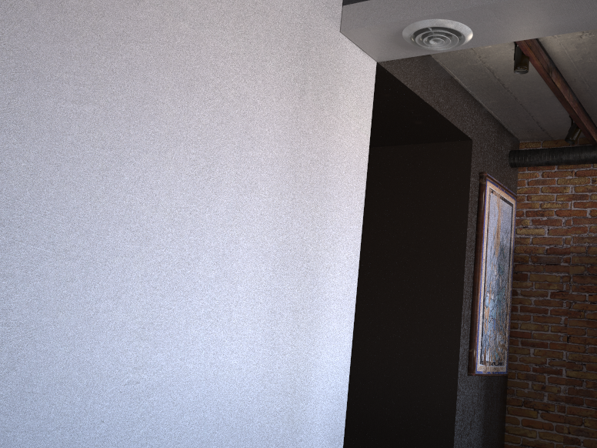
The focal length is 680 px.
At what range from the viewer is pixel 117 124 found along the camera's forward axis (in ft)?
7.19

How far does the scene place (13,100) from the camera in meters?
1.88

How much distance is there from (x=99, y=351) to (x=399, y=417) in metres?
3.16

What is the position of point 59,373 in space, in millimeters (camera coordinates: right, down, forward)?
(-704, 441, 2011)

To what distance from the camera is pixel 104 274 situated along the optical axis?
215 centimetres

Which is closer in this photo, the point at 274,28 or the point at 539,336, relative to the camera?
the point at 274,28

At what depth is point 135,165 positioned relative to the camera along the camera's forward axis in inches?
88.7

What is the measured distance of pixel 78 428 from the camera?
6.79 feet

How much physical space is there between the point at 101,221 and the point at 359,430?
11.1 ft

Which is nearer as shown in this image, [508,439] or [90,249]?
[90,249]

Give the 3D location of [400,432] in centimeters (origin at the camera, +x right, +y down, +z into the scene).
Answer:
(72, 147, 481)

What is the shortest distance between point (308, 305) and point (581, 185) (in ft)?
11.0

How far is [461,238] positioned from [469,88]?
1051 millimetres

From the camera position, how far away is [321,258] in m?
3.22

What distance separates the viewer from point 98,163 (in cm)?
213

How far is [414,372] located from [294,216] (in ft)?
7.44

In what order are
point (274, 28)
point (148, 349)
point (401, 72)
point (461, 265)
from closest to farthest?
point (148, 349), point (274, 28), point (401, 72), point (461, 265)

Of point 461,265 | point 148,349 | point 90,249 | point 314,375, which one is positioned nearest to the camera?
point 90,249

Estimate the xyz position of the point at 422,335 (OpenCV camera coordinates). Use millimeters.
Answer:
(880, 787, 4846)

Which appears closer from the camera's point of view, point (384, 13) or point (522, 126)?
point (384, 13)

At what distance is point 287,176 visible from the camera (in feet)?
9.78

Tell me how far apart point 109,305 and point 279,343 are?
96 centimetres

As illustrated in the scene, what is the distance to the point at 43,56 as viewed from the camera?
1.96m
